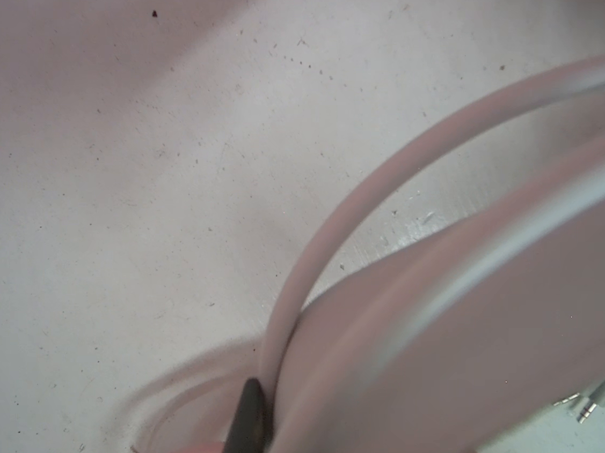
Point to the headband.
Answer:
(478, 328)

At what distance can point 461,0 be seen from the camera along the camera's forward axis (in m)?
0.142

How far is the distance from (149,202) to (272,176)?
6.2 centimetres

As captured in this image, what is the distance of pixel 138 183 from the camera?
16.7cm

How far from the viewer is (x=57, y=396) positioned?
21.5cm

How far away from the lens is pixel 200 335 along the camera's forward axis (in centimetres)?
19.8

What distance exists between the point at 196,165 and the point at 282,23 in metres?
0.069

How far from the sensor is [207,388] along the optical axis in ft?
0.696

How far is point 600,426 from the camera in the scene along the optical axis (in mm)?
223

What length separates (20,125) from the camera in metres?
0.156

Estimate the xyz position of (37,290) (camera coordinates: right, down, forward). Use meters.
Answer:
(-0.145, 0.033, 0.188)

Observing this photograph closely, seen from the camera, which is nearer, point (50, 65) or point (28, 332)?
point (50, 65)

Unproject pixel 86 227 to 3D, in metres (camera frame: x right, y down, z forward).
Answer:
(-0.110, 0.000, 0.175)

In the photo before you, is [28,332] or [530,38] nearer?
[530,38]

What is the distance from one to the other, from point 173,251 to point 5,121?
0.320 feet

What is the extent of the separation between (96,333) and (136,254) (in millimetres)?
55

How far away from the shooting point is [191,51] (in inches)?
5.75
